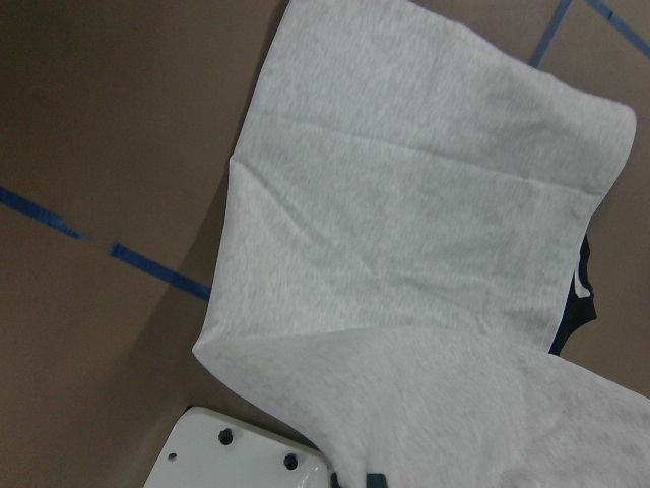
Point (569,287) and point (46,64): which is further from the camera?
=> Point (569,287).
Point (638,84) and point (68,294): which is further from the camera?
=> Point (638,84).
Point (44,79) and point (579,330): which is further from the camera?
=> Point (579,330).
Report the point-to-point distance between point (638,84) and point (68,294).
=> 543 mm.
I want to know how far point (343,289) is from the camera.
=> 376 mm.
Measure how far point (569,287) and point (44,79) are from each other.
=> 474 mm.
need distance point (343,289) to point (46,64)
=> 269 mm.
